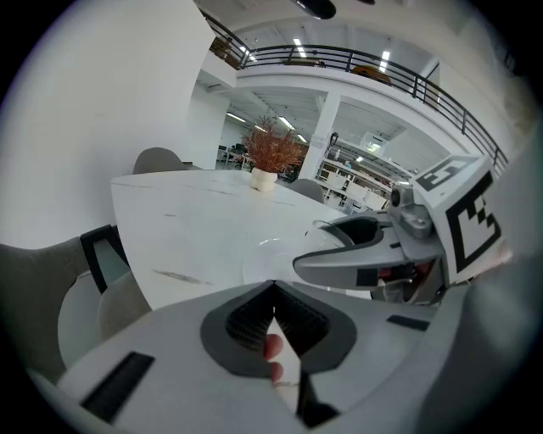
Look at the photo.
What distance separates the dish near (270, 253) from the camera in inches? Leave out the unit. 7.9
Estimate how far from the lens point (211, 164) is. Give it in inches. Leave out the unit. 169.5
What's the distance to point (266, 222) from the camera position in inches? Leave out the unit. 11.5
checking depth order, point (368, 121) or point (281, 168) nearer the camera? point (281, 168)
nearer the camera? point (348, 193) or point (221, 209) point (221, 209)
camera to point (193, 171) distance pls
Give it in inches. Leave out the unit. 18.9
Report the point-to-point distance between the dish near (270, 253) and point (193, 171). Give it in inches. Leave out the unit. 19.7
